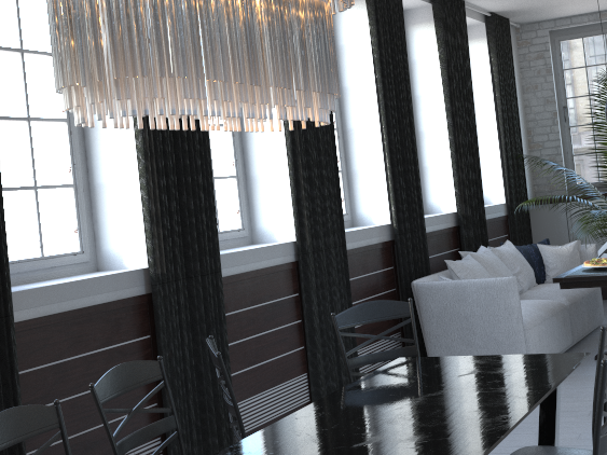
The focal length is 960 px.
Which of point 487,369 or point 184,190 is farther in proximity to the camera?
point 184,190

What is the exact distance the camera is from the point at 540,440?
147 inches

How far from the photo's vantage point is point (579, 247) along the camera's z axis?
9.04 metres

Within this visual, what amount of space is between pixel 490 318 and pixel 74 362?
3.41 m

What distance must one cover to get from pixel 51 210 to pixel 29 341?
889 millimetres

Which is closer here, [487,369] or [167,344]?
[487,369]

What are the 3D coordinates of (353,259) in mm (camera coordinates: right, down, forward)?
(366, 232, 7046)

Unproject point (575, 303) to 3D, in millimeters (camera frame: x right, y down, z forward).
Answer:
(2314, 646, 8096)

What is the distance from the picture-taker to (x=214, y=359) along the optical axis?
3.80 metres

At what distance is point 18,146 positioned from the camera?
4769 mm

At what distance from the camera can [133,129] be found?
4.99m

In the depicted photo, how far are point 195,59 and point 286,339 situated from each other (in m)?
4.16

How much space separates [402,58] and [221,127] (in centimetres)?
229

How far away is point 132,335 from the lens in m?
4.85

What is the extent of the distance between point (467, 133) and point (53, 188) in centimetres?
524

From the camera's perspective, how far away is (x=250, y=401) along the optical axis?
5.73 metres

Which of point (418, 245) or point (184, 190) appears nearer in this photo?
point (184, 190)

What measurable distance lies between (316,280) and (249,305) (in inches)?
29.6

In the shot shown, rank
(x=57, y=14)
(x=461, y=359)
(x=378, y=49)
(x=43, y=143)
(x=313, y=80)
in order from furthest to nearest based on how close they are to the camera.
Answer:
1. (x=378, y=49)
2. (x=43, y=143)
3. (x=461, y=359)
4. (x=313, y=80)
5. (x=57, y=14)

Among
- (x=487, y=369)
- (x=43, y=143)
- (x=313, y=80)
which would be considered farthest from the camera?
(x=43, y=143)

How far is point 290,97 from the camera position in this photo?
99.1 inches

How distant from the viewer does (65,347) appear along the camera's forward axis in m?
4.45

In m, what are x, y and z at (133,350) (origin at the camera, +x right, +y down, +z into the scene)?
(-0.85, 0.61, 4.85)
